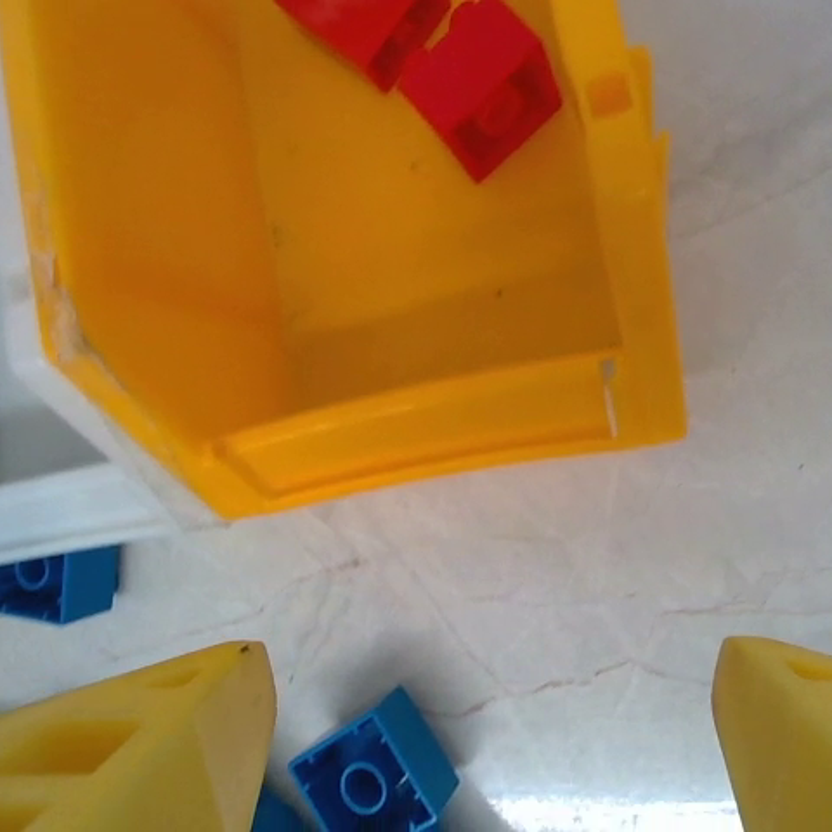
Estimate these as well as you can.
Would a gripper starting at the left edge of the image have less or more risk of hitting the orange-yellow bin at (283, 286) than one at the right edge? more
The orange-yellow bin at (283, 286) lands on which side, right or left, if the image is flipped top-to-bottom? left
